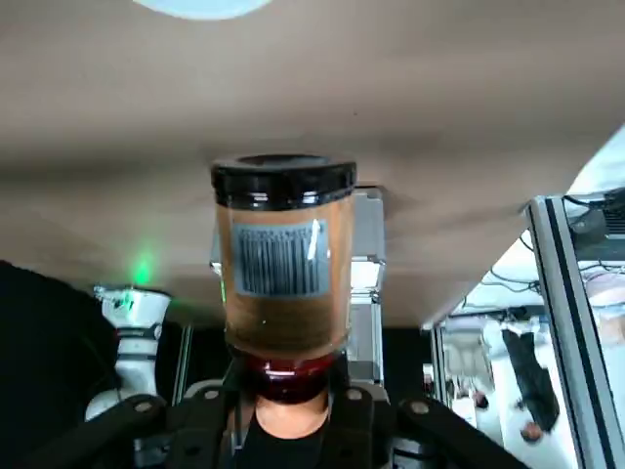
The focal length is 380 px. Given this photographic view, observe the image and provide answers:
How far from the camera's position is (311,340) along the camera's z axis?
0.367ft

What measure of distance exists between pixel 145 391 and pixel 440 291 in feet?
3.012

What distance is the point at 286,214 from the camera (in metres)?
0.099

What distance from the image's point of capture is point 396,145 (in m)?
0.468

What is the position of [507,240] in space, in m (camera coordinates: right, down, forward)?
(0.380, 0.002, 0.741)

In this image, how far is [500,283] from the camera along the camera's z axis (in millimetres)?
1029

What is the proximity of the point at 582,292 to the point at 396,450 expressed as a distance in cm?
53.8

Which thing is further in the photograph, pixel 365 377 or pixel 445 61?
pixel 365 377

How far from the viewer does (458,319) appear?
1.491 meters

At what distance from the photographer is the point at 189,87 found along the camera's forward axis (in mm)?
385

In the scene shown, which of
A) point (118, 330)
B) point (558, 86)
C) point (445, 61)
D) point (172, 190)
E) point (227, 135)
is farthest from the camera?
point (118, 330)

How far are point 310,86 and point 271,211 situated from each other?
318mm

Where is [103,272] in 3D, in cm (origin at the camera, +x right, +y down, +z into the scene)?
(-55.7, 8.5, 99.3)

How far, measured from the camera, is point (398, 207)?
621mm

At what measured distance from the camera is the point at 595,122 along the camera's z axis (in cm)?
42.1

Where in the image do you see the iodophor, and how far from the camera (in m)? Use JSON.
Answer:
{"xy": [283, 265], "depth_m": 0.104}

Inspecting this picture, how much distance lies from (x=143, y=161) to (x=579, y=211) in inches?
26.59

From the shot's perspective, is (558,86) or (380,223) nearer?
(558,86)
